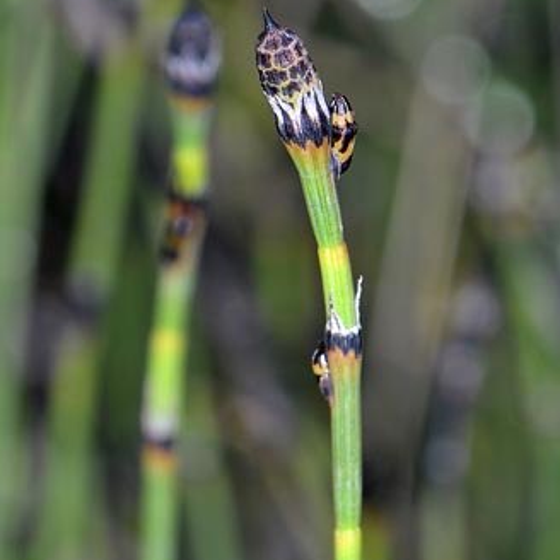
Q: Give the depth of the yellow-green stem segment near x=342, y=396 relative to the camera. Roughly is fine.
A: Estimated at 10 in.
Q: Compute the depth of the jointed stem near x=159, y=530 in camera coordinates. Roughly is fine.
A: Its depth is about 14 in.
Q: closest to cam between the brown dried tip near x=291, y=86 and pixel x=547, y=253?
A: Closer: the brown dried tip near x=291, y=86
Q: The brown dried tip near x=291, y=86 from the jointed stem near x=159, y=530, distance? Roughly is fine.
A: Just about 5 in.
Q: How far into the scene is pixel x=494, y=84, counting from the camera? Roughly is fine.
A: It's about 19 in away.
